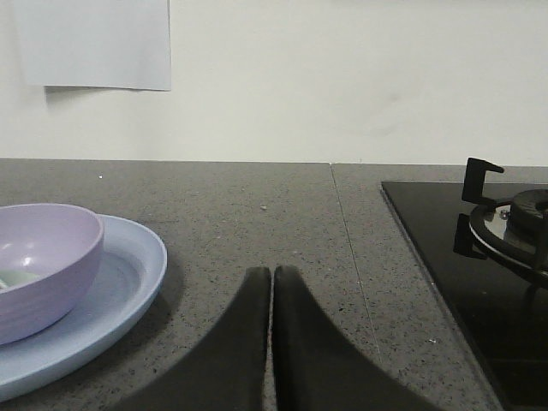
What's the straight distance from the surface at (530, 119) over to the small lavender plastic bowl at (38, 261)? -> 67.1 centimeters
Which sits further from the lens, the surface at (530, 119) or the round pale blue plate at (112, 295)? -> the surface at (530, 119)
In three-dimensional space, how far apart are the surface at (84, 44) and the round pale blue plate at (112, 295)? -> 44.1 centimeters
